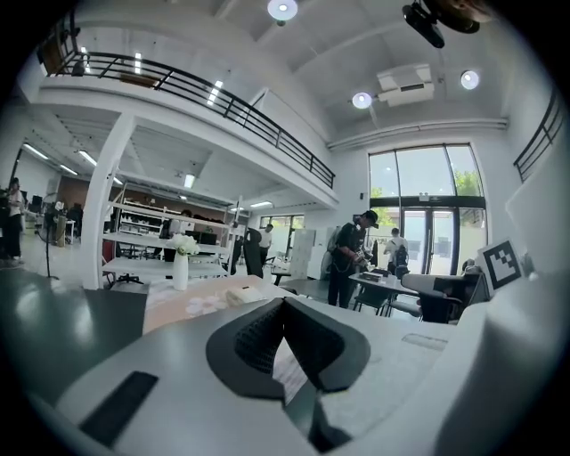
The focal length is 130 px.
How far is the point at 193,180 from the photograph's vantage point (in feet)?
9.546

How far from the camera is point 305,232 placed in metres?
4.434

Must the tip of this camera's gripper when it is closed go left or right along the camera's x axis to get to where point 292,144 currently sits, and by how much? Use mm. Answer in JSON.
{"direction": "right", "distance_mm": 205}

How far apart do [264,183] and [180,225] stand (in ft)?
7.837

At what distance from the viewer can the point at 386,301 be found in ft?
4.828

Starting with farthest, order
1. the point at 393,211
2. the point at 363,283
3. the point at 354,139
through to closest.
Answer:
the point at 354,139 > the point at 393,211 > the point at 363,283

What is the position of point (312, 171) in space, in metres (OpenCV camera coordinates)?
(0.826, -1.700, 3.730)

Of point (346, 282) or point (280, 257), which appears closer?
point (346, 282)

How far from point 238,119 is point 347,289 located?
3539 millimetres

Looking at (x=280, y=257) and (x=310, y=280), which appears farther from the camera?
(x=280, y=257)

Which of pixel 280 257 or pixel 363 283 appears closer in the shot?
pixel 363 283

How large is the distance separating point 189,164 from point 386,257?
5.503m

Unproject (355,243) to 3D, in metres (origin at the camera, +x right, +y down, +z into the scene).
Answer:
(0.939, 0.188, 1.638)

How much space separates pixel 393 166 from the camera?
3283 millimetres

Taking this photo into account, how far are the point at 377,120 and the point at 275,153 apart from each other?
11.872 ft

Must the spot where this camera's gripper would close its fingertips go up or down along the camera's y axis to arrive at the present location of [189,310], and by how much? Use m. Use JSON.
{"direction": "down", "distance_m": 0.250}

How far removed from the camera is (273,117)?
2.784 meters

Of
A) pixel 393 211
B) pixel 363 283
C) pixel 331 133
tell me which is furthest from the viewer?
pixel 331 133

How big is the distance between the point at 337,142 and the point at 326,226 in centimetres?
298.5

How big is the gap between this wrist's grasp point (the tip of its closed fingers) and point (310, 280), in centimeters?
419.9

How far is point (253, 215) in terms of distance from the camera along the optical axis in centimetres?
574.1

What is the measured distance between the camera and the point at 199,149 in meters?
2.217

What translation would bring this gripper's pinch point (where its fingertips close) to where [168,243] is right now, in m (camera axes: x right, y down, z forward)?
(-0.518, 0.010, 0.380)

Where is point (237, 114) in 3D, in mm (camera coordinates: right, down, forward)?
(-880, -2176, 2018)

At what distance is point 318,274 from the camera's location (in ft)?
12.514

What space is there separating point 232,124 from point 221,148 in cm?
45.6

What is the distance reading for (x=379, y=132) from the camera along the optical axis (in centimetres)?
299.4
